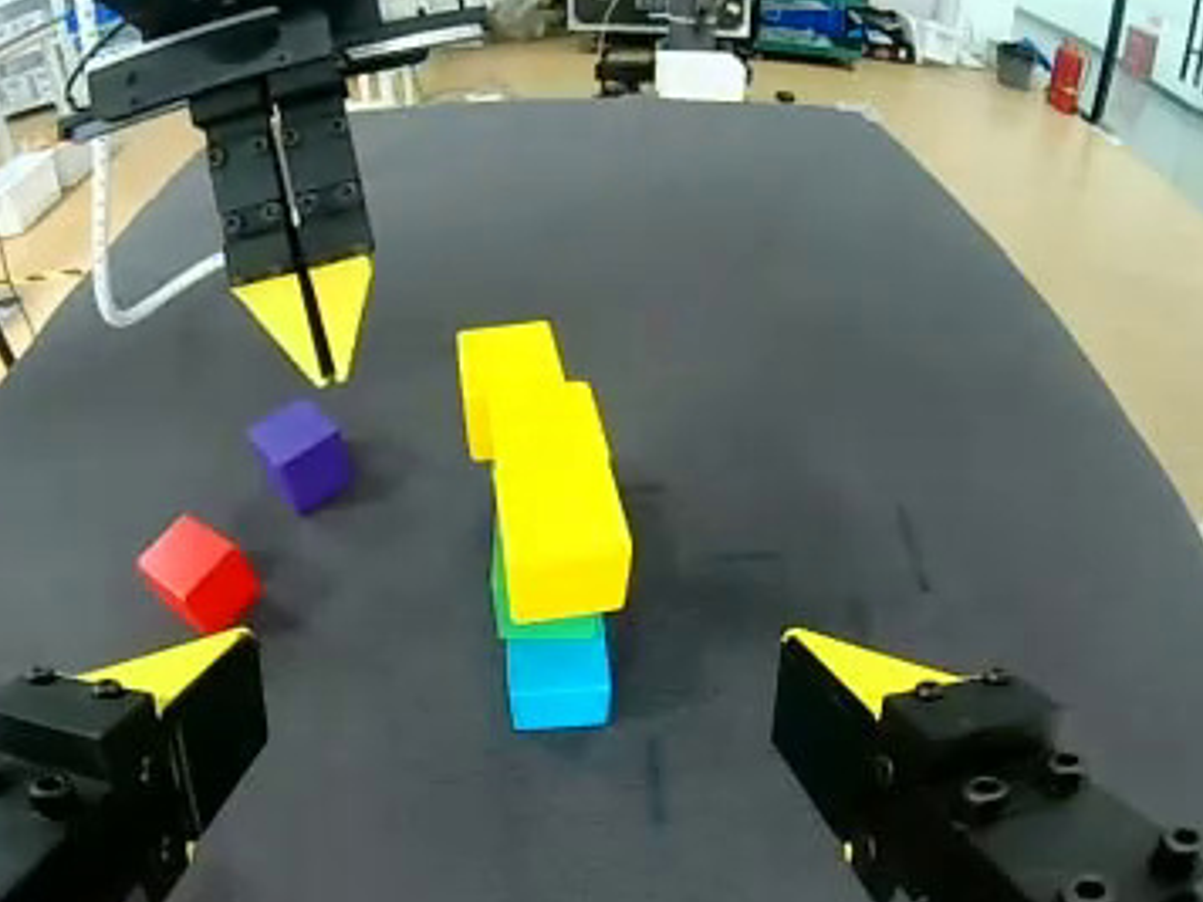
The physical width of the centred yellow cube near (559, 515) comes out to 3.0 cm.
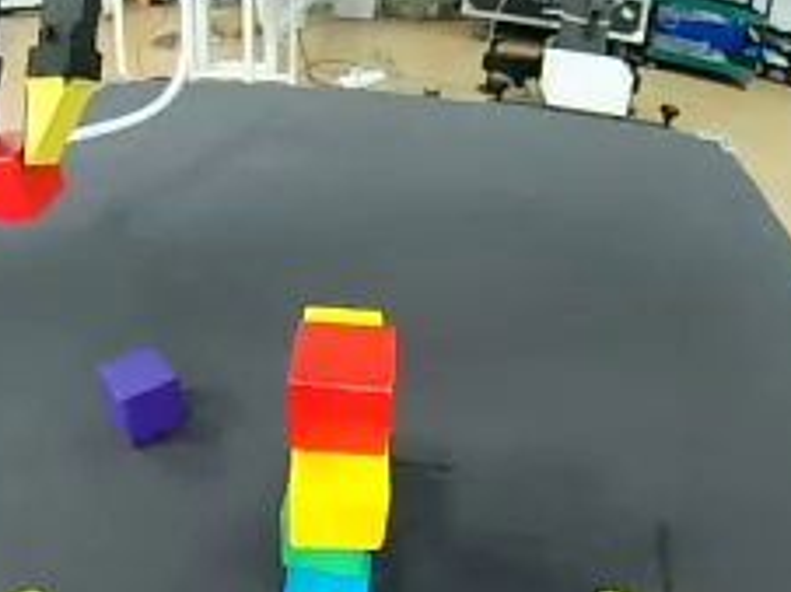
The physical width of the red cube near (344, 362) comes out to 3.0 cm.
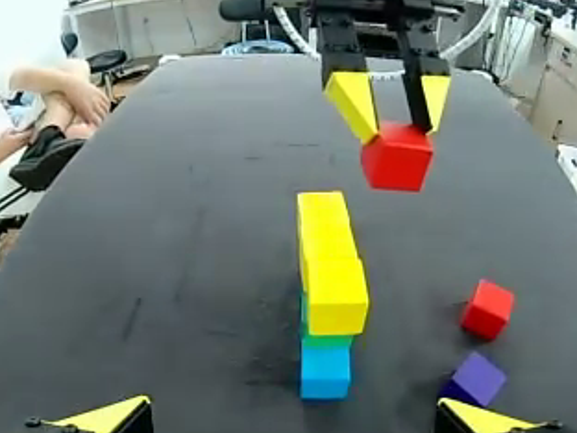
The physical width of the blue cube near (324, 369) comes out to 3.1 cm.
